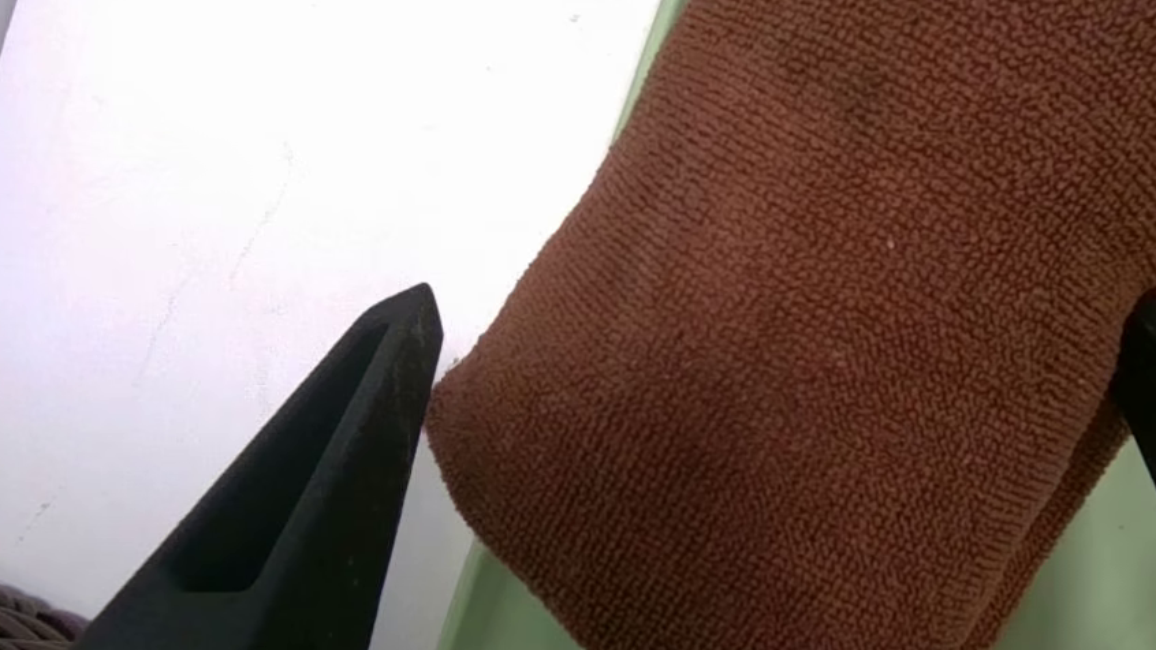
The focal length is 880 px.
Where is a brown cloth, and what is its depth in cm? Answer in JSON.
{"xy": [1005, 103], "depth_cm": 9.3}
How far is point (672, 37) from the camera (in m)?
0.117
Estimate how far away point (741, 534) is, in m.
0.101
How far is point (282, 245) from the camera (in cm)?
18.8
